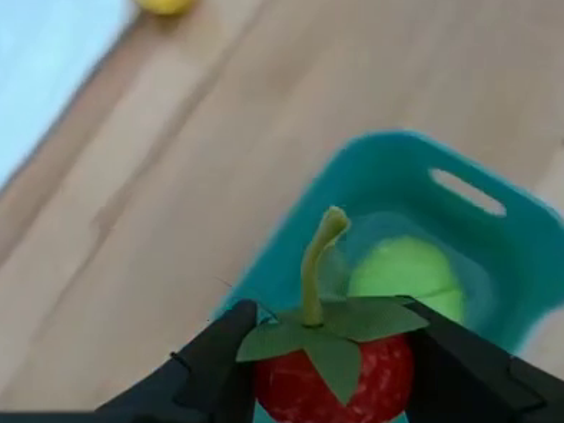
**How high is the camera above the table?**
It's 23.6 centimeters up.

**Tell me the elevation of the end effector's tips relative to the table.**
The tips are 12.6 centimeters up.

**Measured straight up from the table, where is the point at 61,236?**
It's 0.0 centimeters up.

